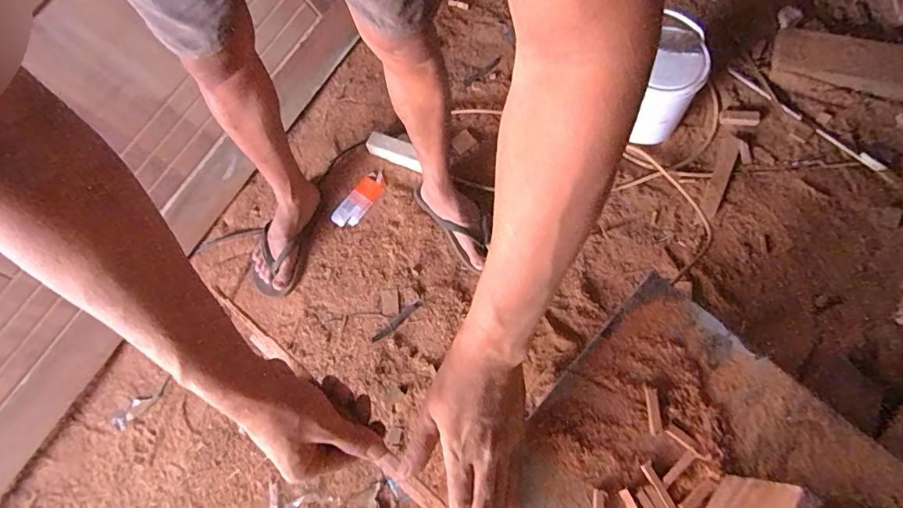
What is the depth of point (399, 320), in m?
0.98
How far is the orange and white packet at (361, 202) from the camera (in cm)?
109.6
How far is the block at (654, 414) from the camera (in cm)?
42.7
